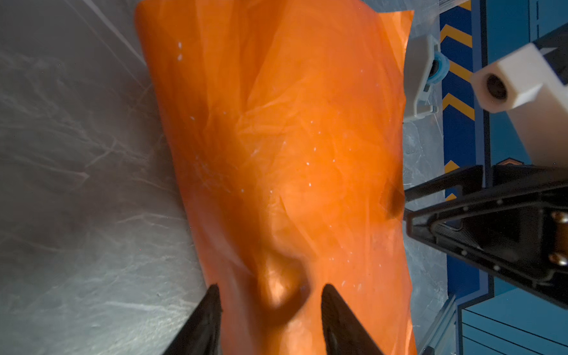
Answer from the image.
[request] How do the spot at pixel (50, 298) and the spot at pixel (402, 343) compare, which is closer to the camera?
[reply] the spot at pixel (50, 298)
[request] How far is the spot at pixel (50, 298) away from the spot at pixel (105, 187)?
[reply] 5.5 cm
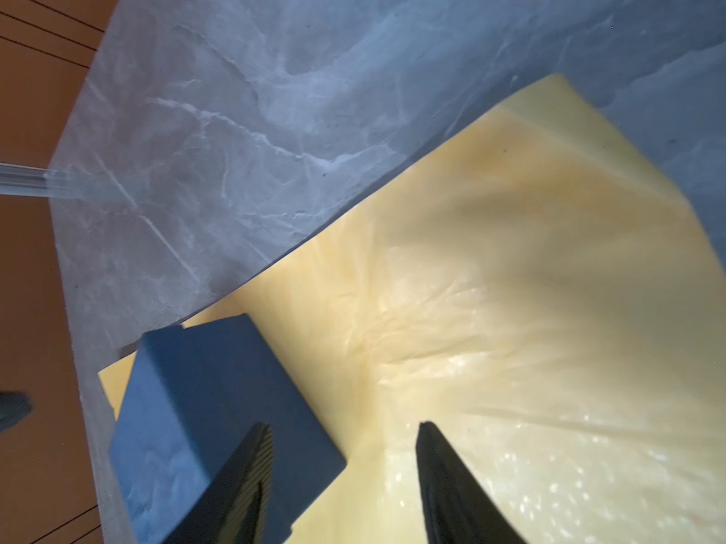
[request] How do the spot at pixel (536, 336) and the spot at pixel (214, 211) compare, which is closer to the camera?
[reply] the spot at pixel (536, 336)
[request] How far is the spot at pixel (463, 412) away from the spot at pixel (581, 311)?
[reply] 6.7 cm
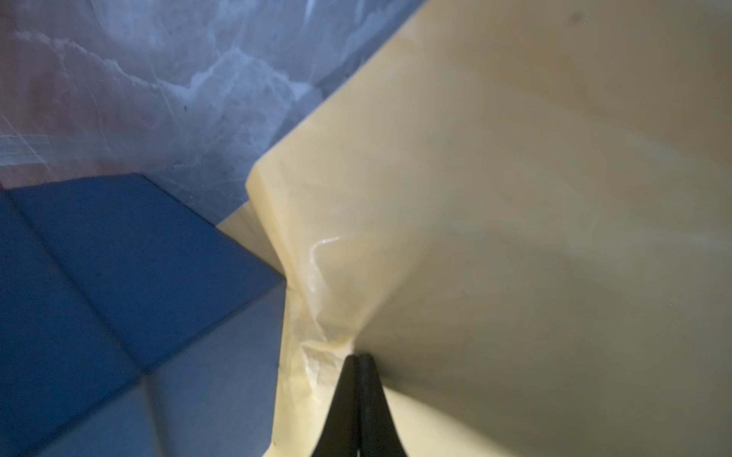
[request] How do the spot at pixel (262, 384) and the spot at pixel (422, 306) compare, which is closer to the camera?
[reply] the spot at pixel (422, 306)
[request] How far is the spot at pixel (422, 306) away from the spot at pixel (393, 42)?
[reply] 6.6 cm
